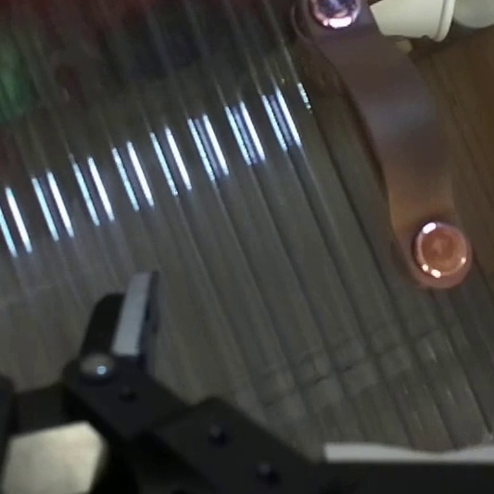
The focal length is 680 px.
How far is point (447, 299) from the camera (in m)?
0.196
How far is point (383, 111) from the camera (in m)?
0.194
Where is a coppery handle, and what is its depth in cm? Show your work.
Location: (377, 77)
Endpoints: (367, 140), (435, 110)
Size in the image = sqrt((435 - 367)^2 + (140 - 110)^2) = 74 px
Real size ≈ 2.0 cm
Depth = focal length * real size / size in the image = 680 * 2.0 / 74 = 18.4 cm
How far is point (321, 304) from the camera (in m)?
0.192
